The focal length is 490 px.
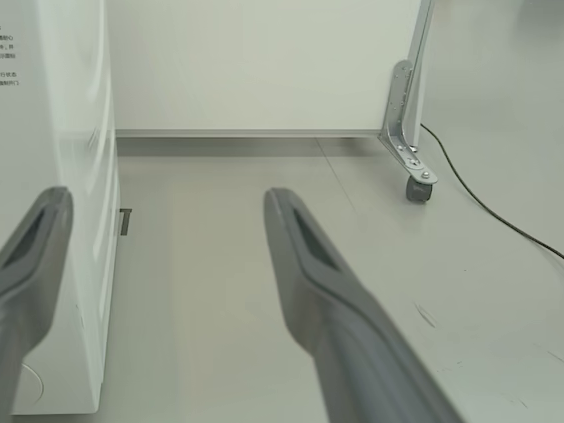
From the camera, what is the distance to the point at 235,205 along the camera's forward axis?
94.5cm

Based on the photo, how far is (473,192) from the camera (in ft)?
3.584

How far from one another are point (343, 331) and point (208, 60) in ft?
2.991

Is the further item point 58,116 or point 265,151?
point 265,151

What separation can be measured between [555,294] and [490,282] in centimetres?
8.9

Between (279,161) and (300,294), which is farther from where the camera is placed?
(279,161)

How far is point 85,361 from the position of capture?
47.7 centimetres

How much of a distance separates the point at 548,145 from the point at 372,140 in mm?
391

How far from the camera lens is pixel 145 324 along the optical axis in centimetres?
67.8

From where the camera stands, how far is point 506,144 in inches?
50.55

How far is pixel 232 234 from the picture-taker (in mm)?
872

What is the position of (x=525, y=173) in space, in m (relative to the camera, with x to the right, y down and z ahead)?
(0.492, -0.085, 1.178)

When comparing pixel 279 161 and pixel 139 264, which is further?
pixel 279 161

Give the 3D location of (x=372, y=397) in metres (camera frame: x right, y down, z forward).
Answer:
(0.011, 0.024, 0.071)

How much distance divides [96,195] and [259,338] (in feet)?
0.999

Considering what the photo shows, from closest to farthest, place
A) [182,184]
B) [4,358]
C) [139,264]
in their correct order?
[4,358], [139,264], [182,184]

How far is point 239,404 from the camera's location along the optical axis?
23.98 inches

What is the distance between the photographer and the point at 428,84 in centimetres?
155.4

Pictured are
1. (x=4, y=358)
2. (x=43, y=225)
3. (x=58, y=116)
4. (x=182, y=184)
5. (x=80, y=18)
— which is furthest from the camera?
(x=182, y=184)

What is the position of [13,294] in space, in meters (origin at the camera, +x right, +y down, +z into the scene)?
(-0.039, 0.013, 0.068)

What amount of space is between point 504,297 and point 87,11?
720 mm

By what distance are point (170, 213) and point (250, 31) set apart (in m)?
0.371

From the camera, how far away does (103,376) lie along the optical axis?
599 millimetres
